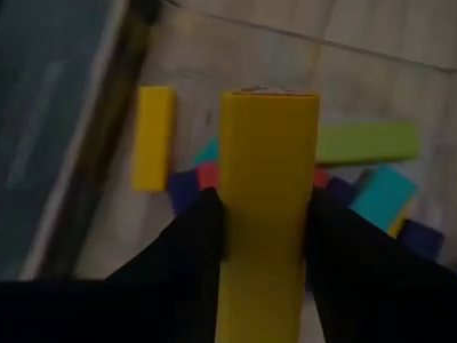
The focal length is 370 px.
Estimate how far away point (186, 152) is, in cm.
27.2
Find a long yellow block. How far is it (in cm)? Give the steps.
Pixel: (154, 118)
Opposite edges: (148, 190), (157, 87)
Size in the image = √((157 - 148)² + (190 - 87)²) = 103 px
Actual size ≈ 7.2 cm
Distance from the camera = focal length × actual size / size in the image = 370 × 7.2 / 103 = 25.9 cm
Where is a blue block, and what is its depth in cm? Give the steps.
Pixel: (418, 237)
Opposite edges: (401, 229), (440, 249)
Size in the image = √((440 - 401)² + (249 - 229)²) = 44 px
Actual size ≈ 2.6 cm
Distance from the camera = focal length × actual size / size in the image = 370 × 2.6 / 44 = 21.9 cm
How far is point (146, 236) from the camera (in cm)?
26.8
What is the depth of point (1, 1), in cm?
130.1
